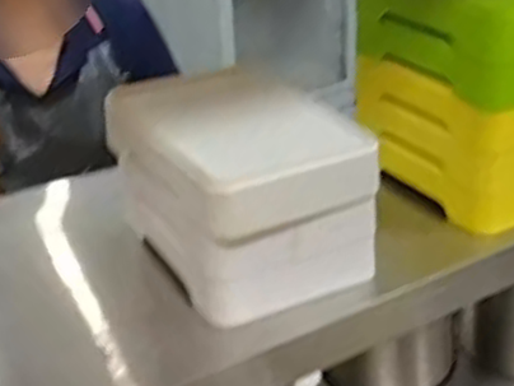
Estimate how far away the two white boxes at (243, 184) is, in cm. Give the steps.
Opposite edges: (108, 143), (377, 143)
Actual span: about 17.4 cm
Apparent span = 377 - 108 = 269 px
Focal length: about 840 px
Depth = focal length * actual span / apparent span = 840 * 17.4 / 269 = 54.3 cm
